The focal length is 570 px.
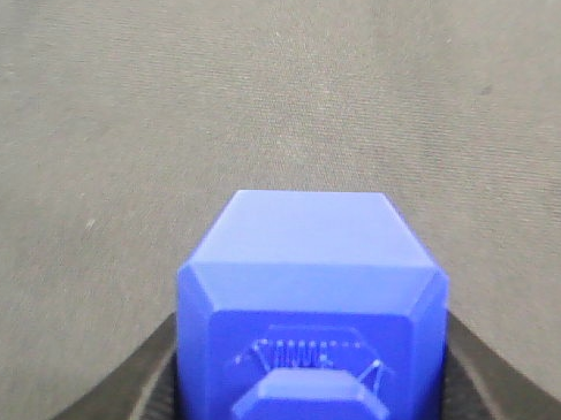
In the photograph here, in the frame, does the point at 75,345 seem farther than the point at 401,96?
No

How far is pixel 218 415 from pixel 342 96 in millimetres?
284

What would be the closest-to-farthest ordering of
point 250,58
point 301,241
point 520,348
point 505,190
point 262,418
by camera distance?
1. point 262,418
2. point 301,241
3. point 520,348
4. point 505,190
5. point 250,58

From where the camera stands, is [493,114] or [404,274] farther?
[493,114]

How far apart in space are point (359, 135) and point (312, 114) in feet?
0.10

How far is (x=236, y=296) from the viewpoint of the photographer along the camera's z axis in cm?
9.3

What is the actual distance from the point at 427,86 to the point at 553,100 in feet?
0.26

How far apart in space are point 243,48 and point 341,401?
1.021 ft

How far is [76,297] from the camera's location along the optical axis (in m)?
0.31

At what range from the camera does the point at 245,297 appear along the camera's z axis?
0.306 feet

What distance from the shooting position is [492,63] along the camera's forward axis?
0.36 m

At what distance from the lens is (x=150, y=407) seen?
86 millimetres

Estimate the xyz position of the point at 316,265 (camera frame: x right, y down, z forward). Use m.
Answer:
(0.006, 0.010, 0.101)

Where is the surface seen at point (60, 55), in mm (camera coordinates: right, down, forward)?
(-136, -96, 362)

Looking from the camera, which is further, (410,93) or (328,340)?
(410,93)

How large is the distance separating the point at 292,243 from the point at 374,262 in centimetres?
1.8

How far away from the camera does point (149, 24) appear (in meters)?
0.37

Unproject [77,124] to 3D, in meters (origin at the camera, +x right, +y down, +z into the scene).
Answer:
(-0.119, -0.050, 0.344)

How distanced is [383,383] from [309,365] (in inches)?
0.49

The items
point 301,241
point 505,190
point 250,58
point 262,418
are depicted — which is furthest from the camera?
point 250,58

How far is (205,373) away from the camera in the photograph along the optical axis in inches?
3.62

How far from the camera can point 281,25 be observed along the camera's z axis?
372mm

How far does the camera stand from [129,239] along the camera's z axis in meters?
0.32
